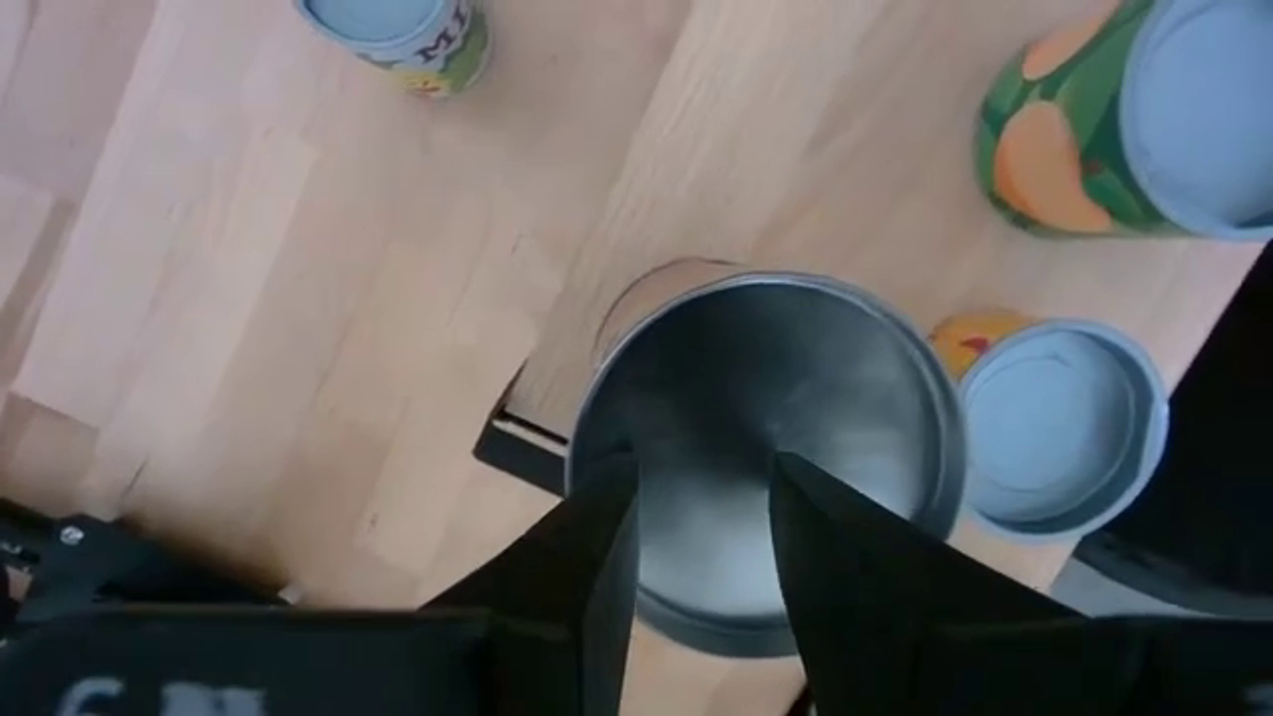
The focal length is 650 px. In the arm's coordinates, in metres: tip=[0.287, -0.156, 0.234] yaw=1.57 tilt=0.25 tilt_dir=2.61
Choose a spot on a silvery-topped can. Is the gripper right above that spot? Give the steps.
Silvery-topped can: at (766, 398)
Going straight down, the gripper lands at: (689, 458)
Gap right in the picture ≈ 0.014 m
Gap up in the picture ≈ 0.011 m
Picture right, in the arm's axes = (cos(yaw), sin(yaw)) = (cos(1.57), sin(1.57)) = (0.001, 1.000)
Picture up, in the arm's axes = (-sin(yaw), cos(yaw)) = (-1.000, 0.001)
Move = gap right × picture right + gap up × picture up = 0.014 × (0.001, 1.000) + 0.011 × (-1.000, 0.001) = (-0.011, 0.014) m
Goal = tip + move = (0.287, -0.156) + (-0.011, 0.014) = (0.276, -0.142) m
Length of the move = √((-0.011)² + 0.014²) = 0.018 m
Lined up (within 0.02 m)? 0.018 < 0.02, so yes
